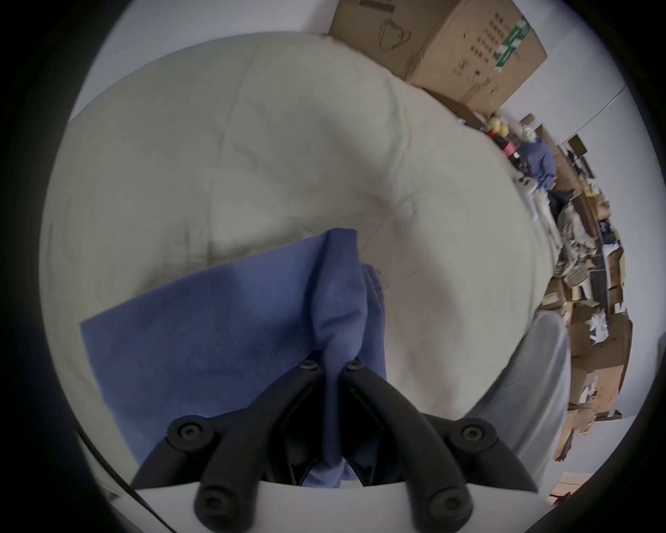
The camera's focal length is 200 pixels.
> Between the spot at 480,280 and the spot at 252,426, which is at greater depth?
The spot at 480,280.
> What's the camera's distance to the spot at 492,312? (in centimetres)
18.9 cm.
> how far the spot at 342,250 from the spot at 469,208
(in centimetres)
21.8 cm.
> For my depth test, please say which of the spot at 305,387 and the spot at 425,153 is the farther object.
The spot at 425,153.
